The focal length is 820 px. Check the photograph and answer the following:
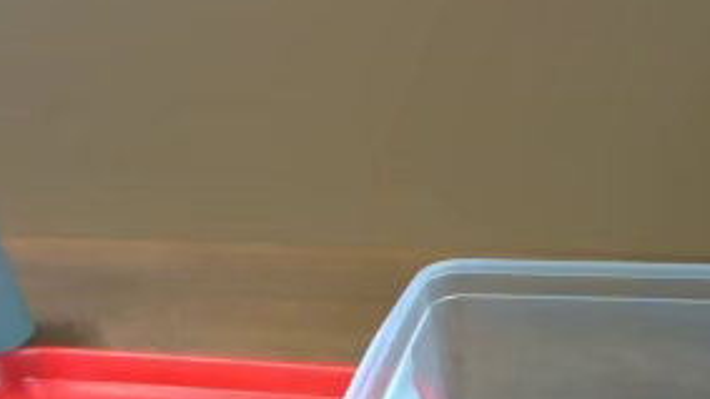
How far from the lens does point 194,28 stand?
2.092ft

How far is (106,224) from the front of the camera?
0.728 metres

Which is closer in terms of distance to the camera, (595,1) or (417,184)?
(595,1)

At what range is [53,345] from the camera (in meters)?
0.557

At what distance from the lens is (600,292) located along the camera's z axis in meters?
0.350

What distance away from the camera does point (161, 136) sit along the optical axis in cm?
68.0

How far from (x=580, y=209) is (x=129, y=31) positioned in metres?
0.361

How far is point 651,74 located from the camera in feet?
1.797

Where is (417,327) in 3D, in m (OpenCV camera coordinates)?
(0.027, 0.053, 0.338)

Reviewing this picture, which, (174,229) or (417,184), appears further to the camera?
(174,229)

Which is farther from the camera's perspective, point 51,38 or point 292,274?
point 51,38

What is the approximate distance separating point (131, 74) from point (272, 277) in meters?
0.191

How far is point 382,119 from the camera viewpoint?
62.0cm

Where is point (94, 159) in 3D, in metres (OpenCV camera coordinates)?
(-0.204, -0.030, 0.706)

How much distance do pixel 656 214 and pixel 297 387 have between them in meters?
0.298

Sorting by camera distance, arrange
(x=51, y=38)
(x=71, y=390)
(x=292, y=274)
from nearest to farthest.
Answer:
(x=71, y=390), (x=292, y=274), (x=51, y=38)

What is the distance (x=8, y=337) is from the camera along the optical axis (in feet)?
1.786

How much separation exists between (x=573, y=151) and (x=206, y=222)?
304 millimetres

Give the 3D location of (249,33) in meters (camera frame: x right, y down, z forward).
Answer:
(-0.072, -0.119, 0.626)

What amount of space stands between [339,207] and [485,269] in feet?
1.007

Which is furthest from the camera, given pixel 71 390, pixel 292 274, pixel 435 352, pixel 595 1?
pixel 292 274

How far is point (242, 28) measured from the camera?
626 mm

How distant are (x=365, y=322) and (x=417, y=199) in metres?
0.131
